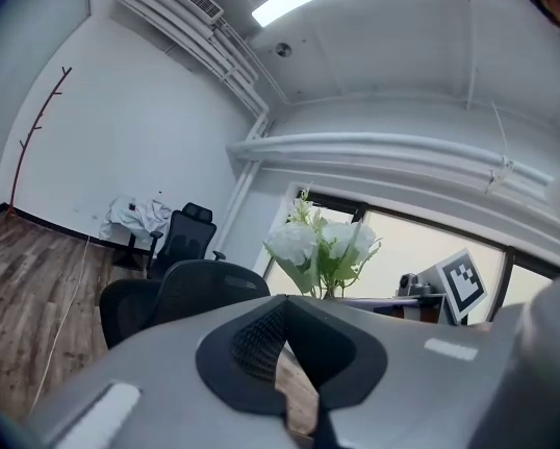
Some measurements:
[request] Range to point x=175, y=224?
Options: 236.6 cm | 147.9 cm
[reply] 147.9 cm
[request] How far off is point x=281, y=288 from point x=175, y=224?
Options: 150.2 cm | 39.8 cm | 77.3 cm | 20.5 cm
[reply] 150.2 cm
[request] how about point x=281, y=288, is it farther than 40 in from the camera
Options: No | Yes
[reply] Yes
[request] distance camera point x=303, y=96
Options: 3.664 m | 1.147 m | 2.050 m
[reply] 2.050 m
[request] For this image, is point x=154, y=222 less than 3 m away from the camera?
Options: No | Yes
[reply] Yes
